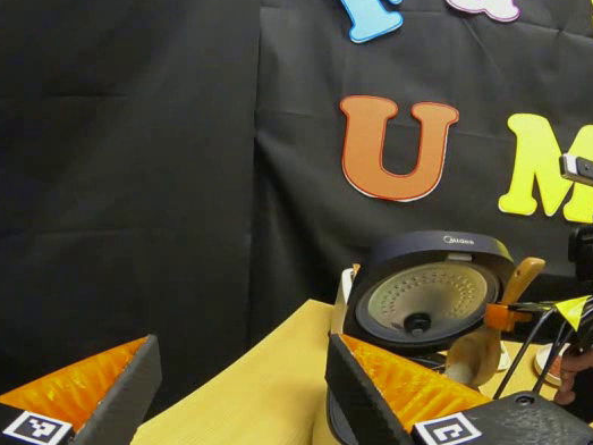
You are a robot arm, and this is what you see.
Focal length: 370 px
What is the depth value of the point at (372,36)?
It's roughly 881 mm from the lens.
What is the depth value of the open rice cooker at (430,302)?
It's roughly 458 mm from the lens.
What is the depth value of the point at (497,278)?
It's roughly 389 mm from the lens.
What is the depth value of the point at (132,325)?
It's roughly 838 mm from the lens.
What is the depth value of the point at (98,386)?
It's roughly 95 mm from the lens.
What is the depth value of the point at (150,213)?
It's roughly 814 mm from the lens.
